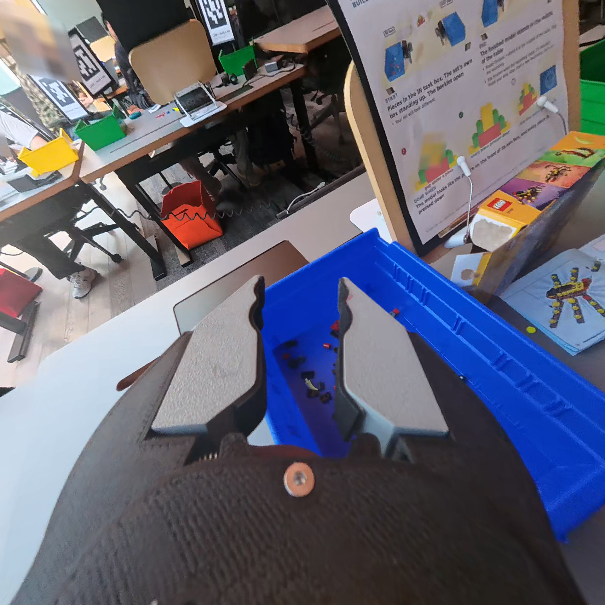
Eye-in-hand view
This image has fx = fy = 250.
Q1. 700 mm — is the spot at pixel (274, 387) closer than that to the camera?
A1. Yep.

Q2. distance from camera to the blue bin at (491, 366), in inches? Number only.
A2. 9.5

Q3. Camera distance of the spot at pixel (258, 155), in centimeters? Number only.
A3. 201.3

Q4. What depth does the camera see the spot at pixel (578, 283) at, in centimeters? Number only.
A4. 30.0

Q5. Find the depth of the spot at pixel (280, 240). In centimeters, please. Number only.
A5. 51.2

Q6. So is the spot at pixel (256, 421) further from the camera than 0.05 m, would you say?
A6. Yep.

